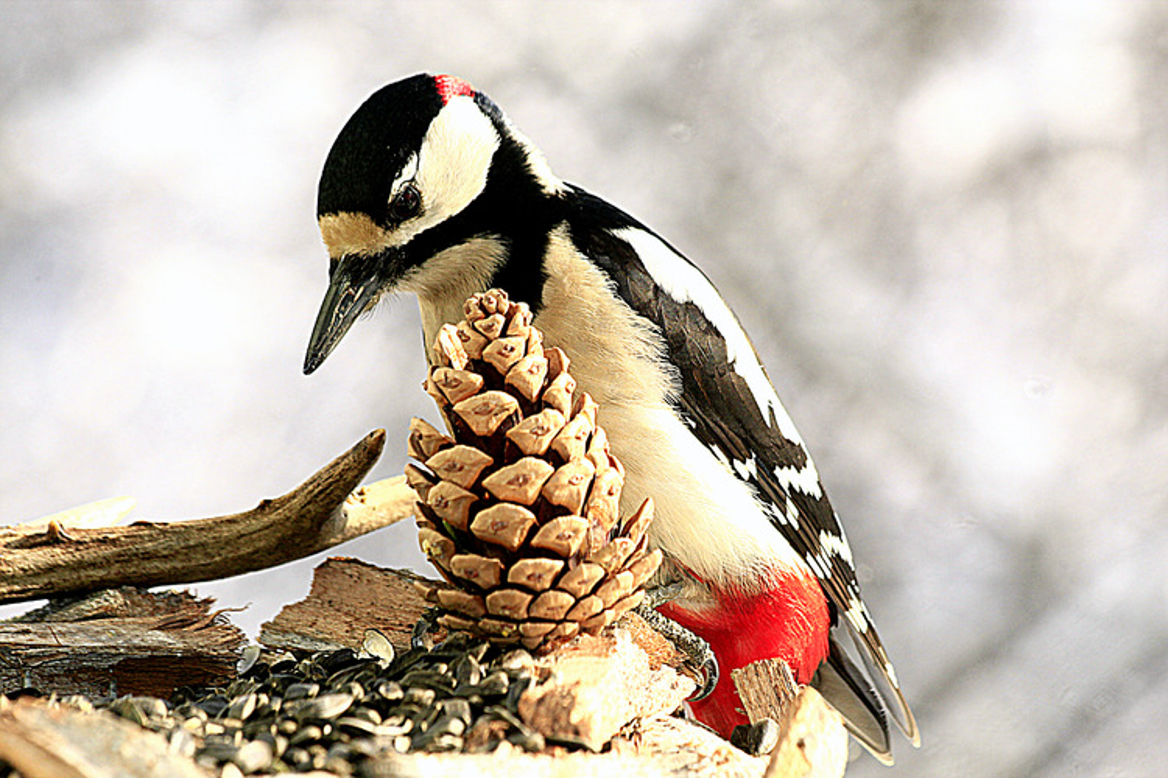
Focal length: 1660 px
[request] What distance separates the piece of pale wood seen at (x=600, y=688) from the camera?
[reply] Looks like 348 millimeters.
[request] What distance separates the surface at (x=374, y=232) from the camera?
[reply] Looks like 437 millimeters.
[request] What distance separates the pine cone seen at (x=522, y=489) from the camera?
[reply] Looks like 357 millimeters.
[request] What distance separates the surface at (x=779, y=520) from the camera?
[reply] Looks like 476 millimeters.
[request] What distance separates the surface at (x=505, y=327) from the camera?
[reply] Looks like 370 millimeters.
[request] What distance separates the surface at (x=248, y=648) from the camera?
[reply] Looks like 432 millimeters.
